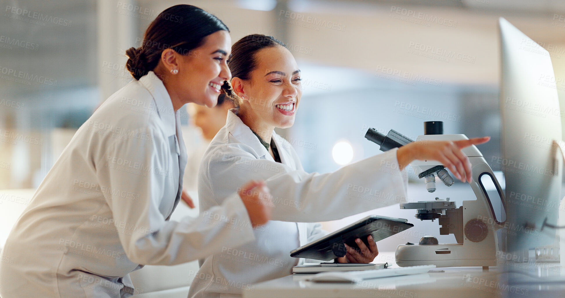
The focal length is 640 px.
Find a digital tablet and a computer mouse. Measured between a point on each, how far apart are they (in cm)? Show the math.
Digital tablet: at (349, 237), depth ≈ 158.0 cm
Computer mouse: at (333, 277), depth ≈ 129.7 cm
Offset across the image ≈ 7.5 cm
Depth offset = 158.0 − 129.7 = 28.3 cm
Distance = √(offset across the image² + depth offset²) = √(7.5² + 28.3²) = 29.3 cm
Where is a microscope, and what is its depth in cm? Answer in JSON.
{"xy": [446, 212], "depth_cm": 168.7}
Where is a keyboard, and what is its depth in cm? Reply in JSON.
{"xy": [369, 274], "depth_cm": 136.3}
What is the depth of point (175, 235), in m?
1.35
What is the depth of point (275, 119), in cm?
182.5
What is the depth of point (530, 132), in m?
1.52
